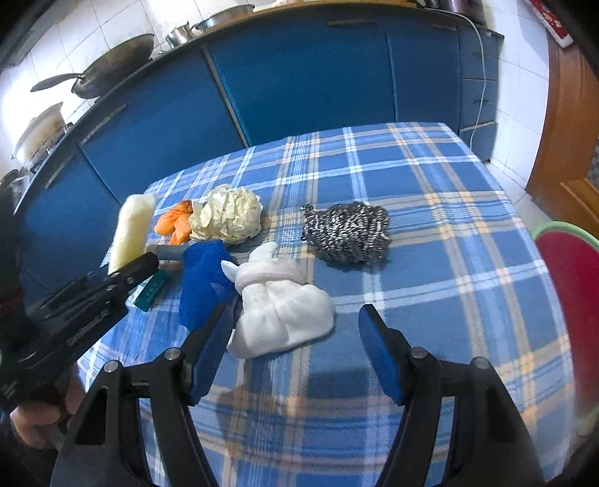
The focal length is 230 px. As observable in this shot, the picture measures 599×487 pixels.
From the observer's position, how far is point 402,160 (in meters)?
0.227

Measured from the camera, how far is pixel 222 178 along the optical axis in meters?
0.308

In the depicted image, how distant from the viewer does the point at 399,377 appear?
0.065 metres

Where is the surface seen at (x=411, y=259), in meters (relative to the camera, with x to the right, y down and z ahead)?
(0.084, 0.009, 0.153)

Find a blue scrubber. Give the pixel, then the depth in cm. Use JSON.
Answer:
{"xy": [204, 278], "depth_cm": 15.5}

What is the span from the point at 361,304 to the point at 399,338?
0.062m

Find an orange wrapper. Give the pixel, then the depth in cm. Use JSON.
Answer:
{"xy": [171, 220], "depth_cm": 24.0}

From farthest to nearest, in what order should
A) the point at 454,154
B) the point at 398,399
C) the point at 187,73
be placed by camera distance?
the point at 187,73 → the point at 454,154 → the point at 398,399

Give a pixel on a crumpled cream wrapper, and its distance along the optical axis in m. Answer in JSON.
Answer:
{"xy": [228, 217], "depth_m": 0.178}

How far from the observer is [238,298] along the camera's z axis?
0.164 metres

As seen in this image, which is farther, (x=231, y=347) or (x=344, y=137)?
(x=344, y=137)

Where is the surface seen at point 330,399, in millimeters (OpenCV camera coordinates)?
(19, 88, 112)

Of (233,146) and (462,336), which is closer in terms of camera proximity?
(462,336)

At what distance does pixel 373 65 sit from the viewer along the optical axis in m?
0.457

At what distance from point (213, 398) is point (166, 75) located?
22.26 inches

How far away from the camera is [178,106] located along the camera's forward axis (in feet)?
1.298

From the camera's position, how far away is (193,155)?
1.617ft

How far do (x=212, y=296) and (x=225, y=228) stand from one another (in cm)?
6.0

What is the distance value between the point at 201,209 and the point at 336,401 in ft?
0.579

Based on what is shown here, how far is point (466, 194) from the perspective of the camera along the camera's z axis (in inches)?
6.81
